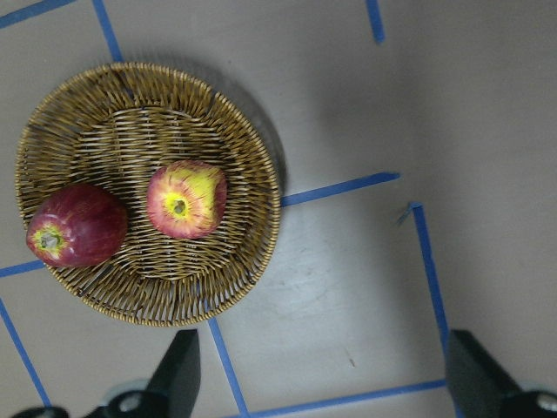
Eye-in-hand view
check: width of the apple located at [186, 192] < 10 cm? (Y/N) Y
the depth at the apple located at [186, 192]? 33.0 cm
